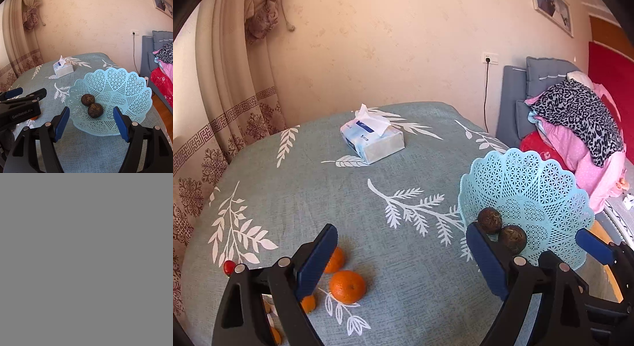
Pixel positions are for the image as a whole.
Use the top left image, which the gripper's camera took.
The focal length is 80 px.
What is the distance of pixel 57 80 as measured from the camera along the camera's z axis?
0.377 m

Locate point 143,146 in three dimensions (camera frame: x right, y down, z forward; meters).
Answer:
(0.116, 0.126, 0.102)

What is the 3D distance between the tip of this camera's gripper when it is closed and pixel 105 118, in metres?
0.085

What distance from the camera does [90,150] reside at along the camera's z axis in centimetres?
13.4

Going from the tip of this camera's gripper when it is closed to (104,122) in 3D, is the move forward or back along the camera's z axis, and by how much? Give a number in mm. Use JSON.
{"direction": "forward", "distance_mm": 53}

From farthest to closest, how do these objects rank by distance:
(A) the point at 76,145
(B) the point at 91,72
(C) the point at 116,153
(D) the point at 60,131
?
(B) the point at 91,72 > (A) the point at 76,145 > (C) the point at 116,153 > (D) the point at 60,131

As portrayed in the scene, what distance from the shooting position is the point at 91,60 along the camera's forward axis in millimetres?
494

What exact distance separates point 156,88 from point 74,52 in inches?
55.47

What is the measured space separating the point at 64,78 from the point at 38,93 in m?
0.265

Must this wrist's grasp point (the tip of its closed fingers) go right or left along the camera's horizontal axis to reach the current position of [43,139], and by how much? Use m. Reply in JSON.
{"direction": "left", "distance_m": 0.045}

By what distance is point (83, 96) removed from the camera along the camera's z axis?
0.750 feet

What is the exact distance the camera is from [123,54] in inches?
46.33

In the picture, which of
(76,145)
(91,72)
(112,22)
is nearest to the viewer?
(76,145)

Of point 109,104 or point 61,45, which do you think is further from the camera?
point 61,45

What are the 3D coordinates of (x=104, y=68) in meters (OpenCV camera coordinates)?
(0.088, -0.086, 0.387)

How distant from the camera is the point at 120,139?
0.447ft

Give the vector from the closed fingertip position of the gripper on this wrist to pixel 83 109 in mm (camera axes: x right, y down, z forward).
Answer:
(-16, 25, 90)

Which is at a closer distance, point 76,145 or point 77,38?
point 76,145

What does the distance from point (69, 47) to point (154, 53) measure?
53.19 inches

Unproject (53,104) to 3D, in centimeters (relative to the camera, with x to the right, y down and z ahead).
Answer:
(-11.5, 6.2, 26.3)

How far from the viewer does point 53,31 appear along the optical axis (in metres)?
0.907

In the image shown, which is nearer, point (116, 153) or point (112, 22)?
point (116, 153)

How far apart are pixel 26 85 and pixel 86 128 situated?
47.3 centimetres

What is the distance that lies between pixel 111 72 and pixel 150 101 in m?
0.164

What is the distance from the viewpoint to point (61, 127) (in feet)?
0.263

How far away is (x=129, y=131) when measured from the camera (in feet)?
0.209

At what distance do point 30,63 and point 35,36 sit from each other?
0.475 metres
